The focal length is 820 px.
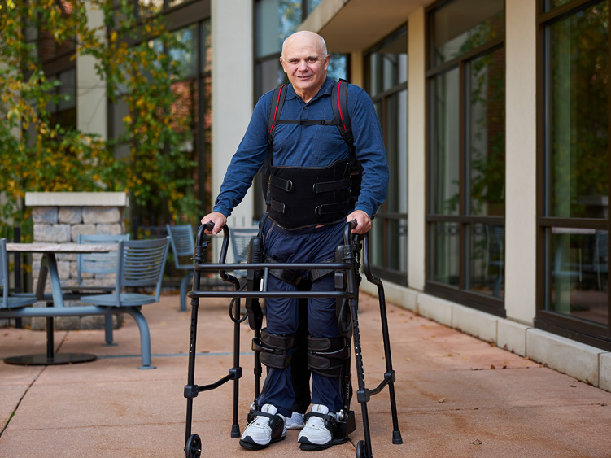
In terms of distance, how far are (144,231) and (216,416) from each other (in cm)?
796

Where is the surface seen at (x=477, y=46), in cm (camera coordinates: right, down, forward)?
(166, -175, 787)

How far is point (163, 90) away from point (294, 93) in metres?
9.31

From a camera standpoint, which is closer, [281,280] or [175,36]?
[281,280]

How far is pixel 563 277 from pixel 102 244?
3681 millimetres

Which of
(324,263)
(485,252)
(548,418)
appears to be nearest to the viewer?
(324,263)

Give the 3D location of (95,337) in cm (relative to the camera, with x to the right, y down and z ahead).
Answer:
(-202, 104, 783)

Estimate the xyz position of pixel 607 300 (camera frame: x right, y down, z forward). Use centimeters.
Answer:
(204, 48, 555)

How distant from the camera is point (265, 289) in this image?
3.60 m

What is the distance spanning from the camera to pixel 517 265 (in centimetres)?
680

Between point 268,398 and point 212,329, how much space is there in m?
4.25

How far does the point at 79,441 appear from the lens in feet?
13.3

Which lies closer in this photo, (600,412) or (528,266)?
(600,412)

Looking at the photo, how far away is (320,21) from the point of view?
10558 mm

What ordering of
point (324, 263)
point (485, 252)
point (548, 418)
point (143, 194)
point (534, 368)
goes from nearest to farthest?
point (324, 263) < point (548, 418) < point (534, 368) < point (485, 252) < point (143, 194)

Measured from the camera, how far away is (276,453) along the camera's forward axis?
3.78m

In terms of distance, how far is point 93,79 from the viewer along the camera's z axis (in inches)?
636

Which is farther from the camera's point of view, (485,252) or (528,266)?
(485,252)

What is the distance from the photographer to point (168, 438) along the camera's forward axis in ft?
13.4

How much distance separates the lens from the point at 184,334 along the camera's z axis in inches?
309

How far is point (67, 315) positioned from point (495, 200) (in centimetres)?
398

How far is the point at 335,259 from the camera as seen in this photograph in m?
3.65

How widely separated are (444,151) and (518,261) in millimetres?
2489
